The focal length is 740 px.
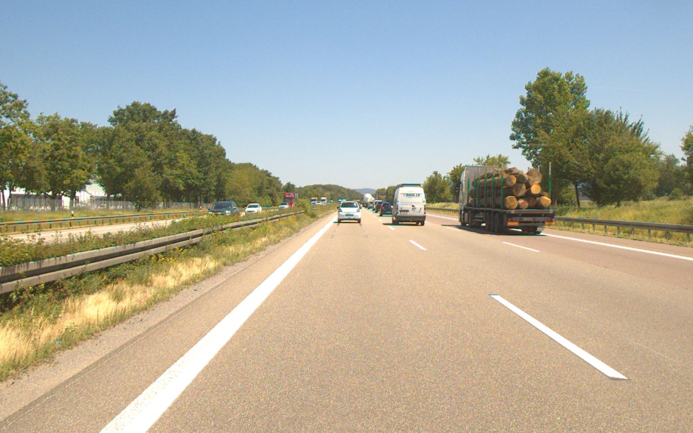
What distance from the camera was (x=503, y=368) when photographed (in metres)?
6.92

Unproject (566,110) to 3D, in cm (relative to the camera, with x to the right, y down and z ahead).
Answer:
(1960, -896, 6535)

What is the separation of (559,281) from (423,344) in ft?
25.1

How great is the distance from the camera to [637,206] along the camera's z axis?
47.3 meters

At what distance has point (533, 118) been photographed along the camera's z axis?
70.5m

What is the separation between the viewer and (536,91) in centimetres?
7072

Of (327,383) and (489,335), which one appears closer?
(327,383)

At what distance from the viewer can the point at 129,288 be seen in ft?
38.6

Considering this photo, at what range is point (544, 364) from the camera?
7.10m

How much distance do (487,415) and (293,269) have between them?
11.7 meters

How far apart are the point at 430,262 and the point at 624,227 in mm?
26678

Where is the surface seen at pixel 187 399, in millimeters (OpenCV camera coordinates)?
(-1245, 1364, 5915)

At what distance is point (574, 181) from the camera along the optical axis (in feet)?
212

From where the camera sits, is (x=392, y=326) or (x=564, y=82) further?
(x=564, y=82)

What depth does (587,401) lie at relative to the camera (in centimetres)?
577

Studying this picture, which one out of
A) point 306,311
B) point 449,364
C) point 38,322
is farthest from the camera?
point 306,311

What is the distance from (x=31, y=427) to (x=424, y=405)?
9.10 ft

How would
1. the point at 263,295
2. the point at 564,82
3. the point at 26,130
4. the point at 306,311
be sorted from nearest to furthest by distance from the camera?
the point at 306,311, the point at 263,295, the point at 564,82, the point at 26,130

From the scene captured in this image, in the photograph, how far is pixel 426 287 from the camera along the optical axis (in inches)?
525

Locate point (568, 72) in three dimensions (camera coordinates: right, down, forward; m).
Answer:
(21.69, -13.41, 71.70)

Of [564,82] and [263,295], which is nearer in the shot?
[263,295]

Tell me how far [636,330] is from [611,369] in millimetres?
2484

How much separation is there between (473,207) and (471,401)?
41.8 m
